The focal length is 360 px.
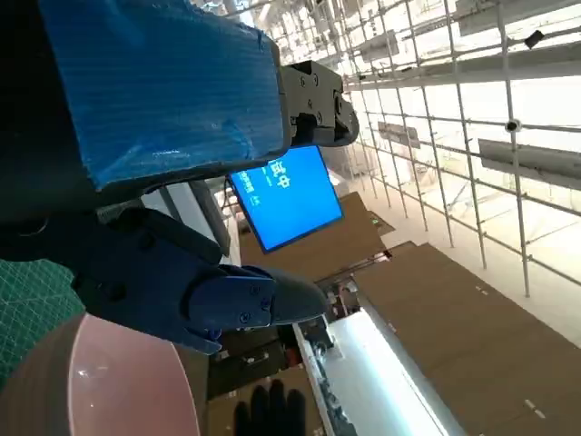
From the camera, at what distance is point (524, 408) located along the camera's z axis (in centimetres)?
174.4

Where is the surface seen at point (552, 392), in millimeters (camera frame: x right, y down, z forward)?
(1320, 866, 1770)

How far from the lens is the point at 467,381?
1.945 m

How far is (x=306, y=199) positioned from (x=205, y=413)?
1.698m

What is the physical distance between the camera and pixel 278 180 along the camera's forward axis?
1.293 meters

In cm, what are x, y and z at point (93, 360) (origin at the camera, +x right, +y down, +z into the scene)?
(-16.6, 11.9, 30.0)

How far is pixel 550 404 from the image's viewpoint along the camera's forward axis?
1.728 m

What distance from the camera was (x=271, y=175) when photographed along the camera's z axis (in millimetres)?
1284

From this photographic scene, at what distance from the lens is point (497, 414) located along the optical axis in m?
1.755

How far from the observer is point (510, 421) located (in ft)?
5.619

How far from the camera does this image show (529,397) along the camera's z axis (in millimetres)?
1779

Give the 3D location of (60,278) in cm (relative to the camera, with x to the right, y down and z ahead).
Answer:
(-24.2, 6.1, 37.3)

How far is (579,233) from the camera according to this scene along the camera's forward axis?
8.097 ft

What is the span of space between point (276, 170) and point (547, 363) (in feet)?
6.031
